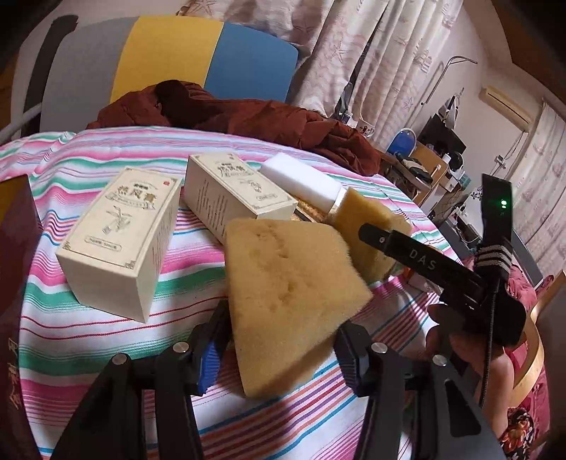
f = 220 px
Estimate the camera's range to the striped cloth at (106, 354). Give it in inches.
3.3 inches.
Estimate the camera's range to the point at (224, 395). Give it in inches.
3.9 inches.
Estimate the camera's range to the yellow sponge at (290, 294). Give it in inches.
3.5 inches.
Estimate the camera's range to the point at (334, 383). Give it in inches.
5.0 inches.
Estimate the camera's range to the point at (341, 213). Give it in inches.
8.7 inches.
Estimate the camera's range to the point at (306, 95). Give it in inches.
34.0 inches.
